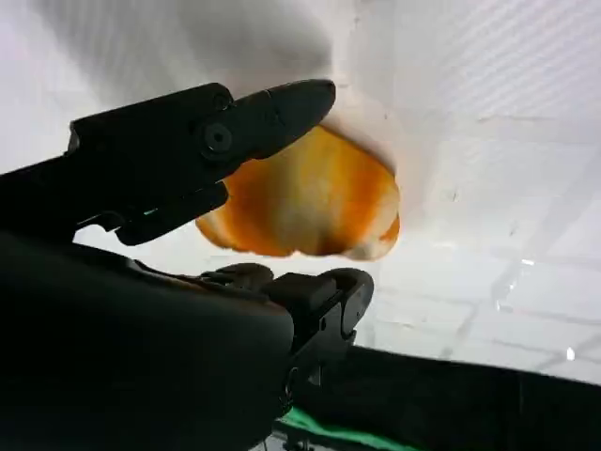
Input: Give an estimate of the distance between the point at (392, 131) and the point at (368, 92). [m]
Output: 0.021
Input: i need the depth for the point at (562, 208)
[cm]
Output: 16.3
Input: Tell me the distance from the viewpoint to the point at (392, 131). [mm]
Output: 151
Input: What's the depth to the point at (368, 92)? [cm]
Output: 13.8
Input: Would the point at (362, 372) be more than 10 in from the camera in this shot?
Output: yes
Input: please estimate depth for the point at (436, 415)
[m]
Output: 0.720
